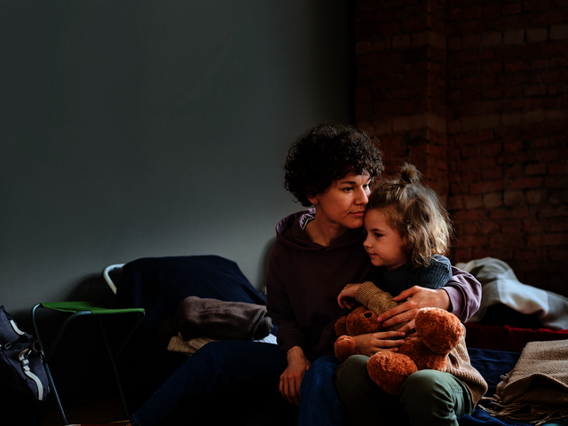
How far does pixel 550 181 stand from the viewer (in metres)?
3.56

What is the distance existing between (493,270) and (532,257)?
0.86 meters

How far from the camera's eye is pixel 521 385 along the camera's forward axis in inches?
57.1

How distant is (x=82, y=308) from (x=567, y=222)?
320cm

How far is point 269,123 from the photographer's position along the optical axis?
11.2 ft

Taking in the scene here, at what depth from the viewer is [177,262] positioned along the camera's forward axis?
8.30 ft

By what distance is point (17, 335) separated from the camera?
1.86m

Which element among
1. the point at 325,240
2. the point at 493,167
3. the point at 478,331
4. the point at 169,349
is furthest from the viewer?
the point at 493,167

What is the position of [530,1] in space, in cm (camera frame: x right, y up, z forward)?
(177, 152, 360)

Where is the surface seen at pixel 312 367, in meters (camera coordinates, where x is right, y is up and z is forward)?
(0.07, -0.40, 1.28)

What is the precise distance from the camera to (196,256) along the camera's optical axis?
2.72 m

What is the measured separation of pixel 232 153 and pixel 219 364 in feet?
6.21

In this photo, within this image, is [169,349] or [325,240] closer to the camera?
[325,240]

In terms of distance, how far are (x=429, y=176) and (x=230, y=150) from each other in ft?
4.85

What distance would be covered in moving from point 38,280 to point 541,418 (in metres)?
2.10

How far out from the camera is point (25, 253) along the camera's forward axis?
7.53 ft

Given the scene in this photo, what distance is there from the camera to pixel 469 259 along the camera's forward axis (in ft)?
12.2

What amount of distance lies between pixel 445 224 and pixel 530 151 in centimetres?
252

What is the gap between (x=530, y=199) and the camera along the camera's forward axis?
3590 mm

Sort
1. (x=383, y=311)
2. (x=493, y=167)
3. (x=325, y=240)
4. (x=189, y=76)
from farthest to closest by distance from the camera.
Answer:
(x=493, y=167), (x=189, y=76), (x=325, y=240), (x=383, y=311)

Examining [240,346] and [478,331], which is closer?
[240,346]

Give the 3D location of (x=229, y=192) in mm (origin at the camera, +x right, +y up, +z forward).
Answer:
(-343, 131, 3141)

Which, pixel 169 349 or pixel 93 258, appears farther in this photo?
pixel 93 258
